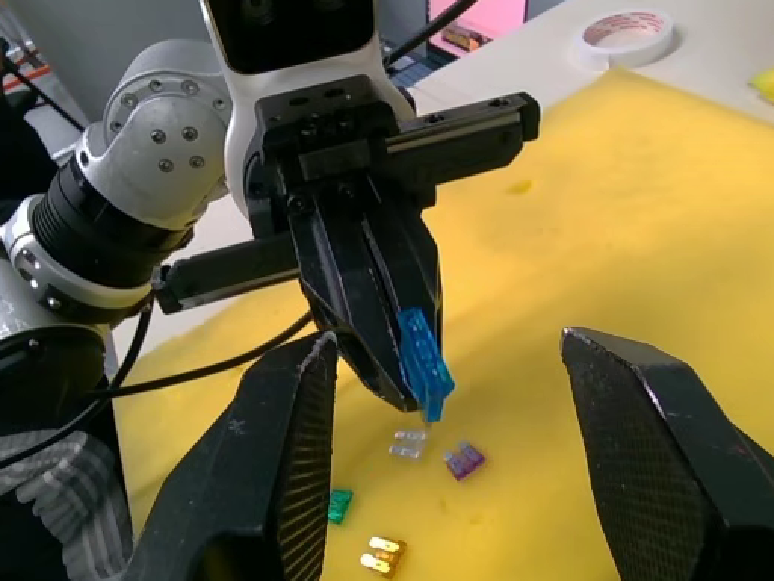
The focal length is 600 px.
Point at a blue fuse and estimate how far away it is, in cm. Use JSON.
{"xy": [430, 380], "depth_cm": 10.3}
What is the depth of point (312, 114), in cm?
15.8
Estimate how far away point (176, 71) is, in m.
0.221
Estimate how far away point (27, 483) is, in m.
0.666
